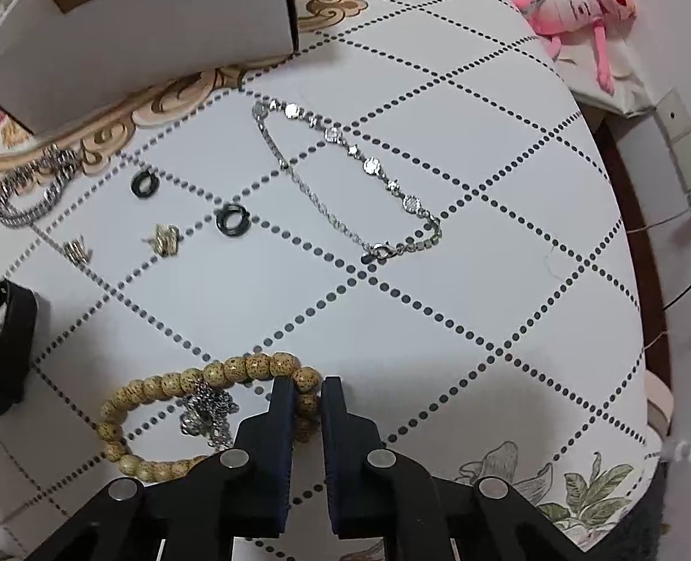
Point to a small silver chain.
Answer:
(206, 410)

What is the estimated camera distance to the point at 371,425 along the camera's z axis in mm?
92

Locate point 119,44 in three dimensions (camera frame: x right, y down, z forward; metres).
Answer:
(-0.105, -0.117, 0.123)

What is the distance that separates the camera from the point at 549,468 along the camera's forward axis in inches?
4.76

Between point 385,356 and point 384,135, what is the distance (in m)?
0.093

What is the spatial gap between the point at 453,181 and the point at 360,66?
2.98 inches

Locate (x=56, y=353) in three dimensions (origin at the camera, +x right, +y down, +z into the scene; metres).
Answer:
(-0.131, 0.033, 0.125)

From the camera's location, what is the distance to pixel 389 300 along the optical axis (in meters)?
0.134

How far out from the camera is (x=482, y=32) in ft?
0.561

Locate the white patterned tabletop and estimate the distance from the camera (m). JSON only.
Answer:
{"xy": [486, 248], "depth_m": 0.140}

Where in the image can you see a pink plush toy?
(581, 6)

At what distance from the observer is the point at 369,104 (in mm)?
154

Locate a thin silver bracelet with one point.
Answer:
(345, 177)

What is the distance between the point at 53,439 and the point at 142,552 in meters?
0.120

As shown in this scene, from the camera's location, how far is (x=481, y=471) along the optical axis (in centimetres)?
12.1

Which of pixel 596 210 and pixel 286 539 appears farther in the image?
pixel 596 210

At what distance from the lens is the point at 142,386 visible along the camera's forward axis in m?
0.122

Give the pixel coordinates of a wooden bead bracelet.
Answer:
(168,383)

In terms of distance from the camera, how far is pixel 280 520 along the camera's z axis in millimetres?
59

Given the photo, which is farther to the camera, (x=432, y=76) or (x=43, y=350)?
(x=432, y=76)

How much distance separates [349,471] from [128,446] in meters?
0.103

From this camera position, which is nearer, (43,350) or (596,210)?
(43,350)
